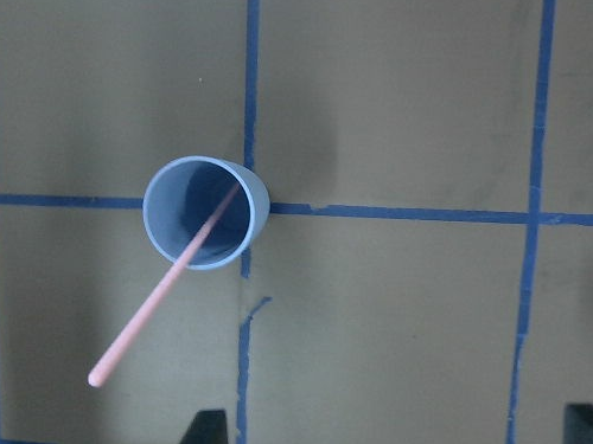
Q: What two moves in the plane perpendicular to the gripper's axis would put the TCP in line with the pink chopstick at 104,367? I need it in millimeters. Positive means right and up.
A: (-147, -34)
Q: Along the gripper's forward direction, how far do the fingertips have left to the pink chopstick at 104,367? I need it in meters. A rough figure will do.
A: 0.14
